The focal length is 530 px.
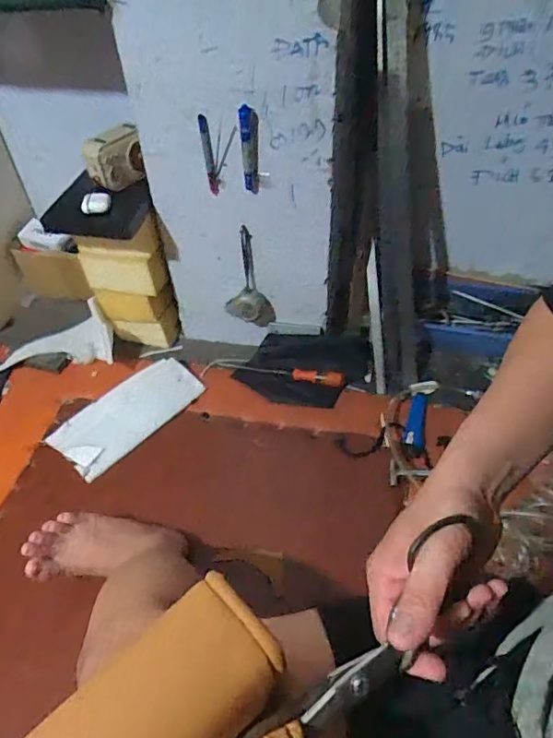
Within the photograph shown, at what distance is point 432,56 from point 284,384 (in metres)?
0.706

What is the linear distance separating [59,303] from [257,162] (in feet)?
2.157

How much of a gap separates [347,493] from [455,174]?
2.290 ft

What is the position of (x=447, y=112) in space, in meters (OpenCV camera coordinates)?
(0.343, -0.515, 1.068)

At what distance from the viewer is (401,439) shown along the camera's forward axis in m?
0.995

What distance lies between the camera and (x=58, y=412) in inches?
41.36

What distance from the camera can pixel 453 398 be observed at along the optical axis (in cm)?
108.4

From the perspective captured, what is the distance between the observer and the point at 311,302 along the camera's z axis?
1105 millimetres

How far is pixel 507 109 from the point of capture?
1.045 meters

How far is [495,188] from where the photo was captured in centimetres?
113.4

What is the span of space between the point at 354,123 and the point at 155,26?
35.5 centimetres

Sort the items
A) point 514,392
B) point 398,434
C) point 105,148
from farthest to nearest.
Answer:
point 398,434 > point 105,148 > point 514,392

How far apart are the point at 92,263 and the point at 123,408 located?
0.955 feet

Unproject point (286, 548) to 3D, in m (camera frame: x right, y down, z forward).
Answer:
(0.015, 0.285, 0.846)

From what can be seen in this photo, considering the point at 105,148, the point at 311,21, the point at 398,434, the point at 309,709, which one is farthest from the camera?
the point at 398,434

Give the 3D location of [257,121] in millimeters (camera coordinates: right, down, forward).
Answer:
(-29, -385, 829)

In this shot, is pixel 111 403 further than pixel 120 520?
Yes

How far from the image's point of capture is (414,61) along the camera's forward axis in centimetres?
103.6

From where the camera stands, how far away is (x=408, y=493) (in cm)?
91.7

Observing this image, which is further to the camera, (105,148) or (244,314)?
(244,314)

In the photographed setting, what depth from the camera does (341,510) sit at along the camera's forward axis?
894mm

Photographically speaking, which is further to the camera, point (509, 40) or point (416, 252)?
point (416, 252)

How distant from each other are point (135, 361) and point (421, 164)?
0.724 meters
